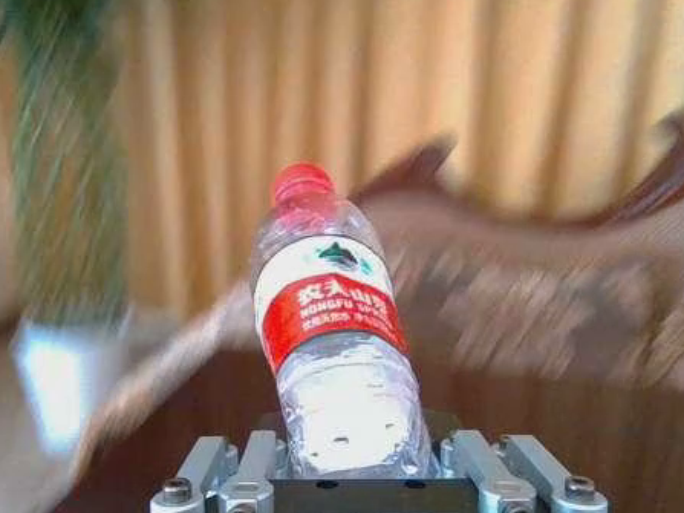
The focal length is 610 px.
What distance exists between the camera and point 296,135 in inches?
86.16

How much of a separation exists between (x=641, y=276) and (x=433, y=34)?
42.47 inches

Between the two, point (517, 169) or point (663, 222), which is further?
point (517, 169)

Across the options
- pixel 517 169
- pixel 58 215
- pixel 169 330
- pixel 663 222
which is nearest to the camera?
pixel 663 222

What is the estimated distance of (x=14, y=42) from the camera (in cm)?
151.9

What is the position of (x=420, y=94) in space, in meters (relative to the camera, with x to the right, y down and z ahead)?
(0.264, -0.548, 2.080)

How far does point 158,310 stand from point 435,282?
147.2 centimetres

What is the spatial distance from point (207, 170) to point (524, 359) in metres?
1.401

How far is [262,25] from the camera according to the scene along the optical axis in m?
2.107

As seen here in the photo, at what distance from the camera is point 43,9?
4.965ft

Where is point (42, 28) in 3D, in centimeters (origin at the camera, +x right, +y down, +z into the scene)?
(-76.1, -57.8, 153.4)

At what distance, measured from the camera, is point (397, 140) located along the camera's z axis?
7.007 ft

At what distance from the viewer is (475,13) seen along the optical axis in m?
1.942

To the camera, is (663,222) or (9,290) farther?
(9,290)

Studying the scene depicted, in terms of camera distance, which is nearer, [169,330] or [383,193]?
[383,193]

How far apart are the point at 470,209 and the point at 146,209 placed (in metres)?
1.343

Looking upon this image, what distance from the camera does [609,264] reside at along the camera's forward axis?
1.380 meters

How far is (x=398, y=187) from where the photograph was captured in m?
1.607

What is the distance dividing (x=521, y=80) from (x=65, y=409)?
5.751 ft

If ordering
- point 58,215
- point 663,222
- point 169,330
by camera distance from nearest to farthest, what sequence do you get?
point 663,222
point 58,215
point 169,330

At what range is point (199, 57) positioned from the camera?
2.175 meters

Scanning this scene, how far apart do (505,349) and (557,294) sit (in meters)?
0.174

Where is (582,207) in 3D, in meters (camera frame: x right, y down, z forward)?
(0.784, -0.158, 1.996)
